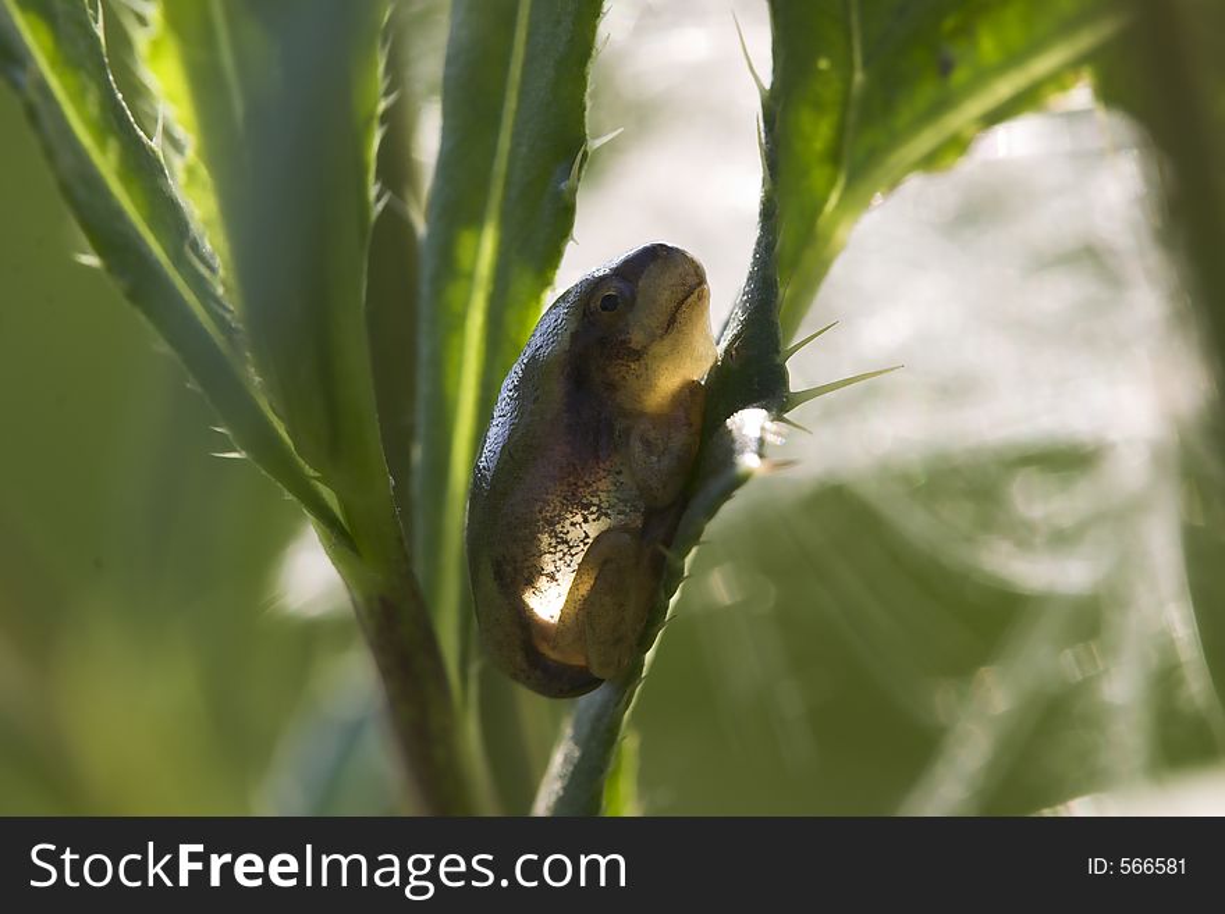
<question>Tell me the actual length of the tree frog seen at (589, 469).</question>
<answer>19 mm.</answer>
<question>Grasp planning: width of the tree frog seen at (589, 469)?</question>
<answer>8 mm.</answer>
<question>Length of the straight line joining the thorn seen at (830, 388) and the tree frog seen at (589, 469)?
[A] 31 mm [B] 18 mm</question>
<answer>[B]</answer>
